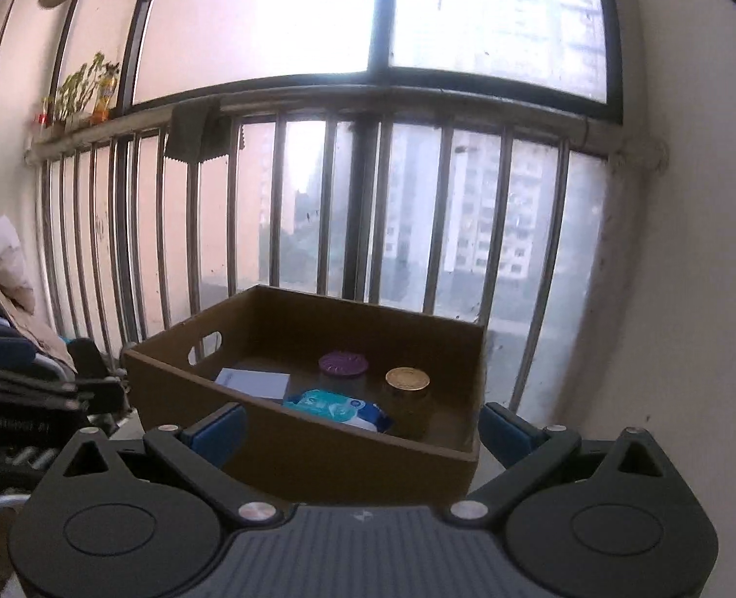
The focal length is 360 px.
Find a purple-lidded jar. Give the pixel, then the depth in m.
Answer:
(342,364), 0.488 m

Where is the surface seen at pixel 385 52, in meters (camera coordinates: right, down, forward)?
(0.041, -0.568, 0.693)

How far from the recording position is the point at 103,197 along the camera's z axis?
2.911ft

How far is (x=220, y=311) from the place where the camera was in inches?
19.76

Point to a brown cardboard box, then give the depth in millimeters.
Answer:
(317, 449), 271 millimeters

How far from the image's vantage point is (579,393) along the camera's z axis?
760 mm

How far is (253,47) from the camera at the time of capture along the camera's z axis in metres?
0.758

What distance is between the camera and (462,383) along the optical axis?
0.517 m

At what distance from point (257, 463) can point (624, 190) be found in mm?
799

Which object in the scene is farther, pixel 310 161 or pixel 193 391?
pixel 310 161

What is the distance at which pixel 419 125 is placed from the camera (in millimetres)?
678

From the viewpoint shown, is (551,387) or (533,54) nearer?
(533,54)

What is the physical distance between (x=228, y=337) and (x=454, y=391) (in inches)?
14.03

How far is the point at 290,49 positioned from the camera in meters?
0.744

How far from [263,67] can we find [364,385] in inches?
31.99

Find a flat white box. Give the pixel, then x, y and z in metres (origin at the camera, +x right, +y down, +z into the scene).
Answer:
(254, 380), at (-0.151, 0.107, 0.454)

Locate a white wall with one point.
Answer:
(697, 278)

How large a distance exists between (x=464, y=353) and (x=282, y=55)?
32.32 inches

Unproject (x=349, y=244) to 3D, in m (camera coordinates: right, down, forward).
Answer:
(-0.040, -0.121, 0.802)

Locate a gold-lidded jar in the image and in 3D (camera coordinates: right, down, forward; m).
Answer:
(406, 379), at (0.048, 0.098, 0.437)

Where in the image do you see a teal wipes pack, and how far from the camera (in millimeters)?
(334, 405), 384 millimeters

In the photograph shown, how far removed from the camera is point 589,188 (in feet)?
2.112

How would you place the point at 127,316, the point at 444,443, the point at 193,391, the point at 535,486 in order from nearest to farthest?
the point at 535,486 → the point at 193,391 → the point at 444,443 → the point at 127,316
